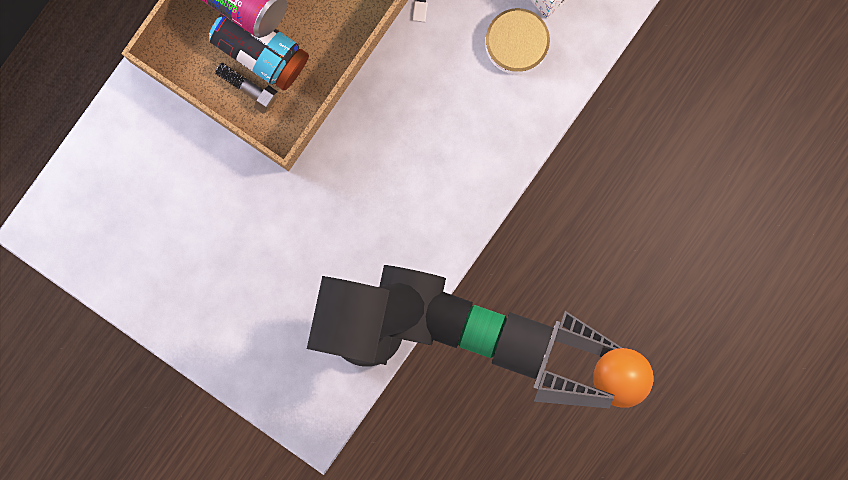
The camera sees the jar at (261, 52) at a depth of 2.73 m.
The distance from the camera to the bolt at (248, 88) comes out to 2.76 m.
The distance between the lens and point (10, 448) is 3.57 m.
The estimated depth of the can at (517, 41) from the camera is 2.76 m.
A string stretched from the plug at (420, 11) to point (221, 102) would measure 0.29 m.
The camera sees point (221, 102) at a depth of 2.79 m.
